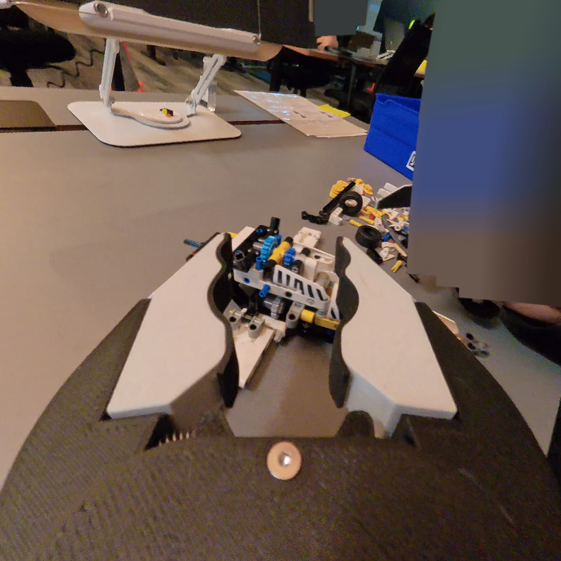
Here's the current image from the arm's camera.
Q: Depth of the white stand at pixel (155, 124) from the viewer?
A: I'd estimate 43.5cm.
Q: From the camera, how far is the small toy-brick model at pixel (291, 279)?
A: About 18.8cm.
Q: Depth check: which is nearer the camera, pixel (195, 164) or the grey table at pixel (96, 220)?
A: The grey table at pixel (96, 220) is in front.
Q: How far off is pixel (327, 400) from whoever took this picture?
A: Roughly 19.4cm.
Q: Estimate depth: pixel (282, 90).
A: Approximately 315.4cm.
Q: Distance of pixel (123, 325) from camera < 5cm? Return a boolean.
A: False
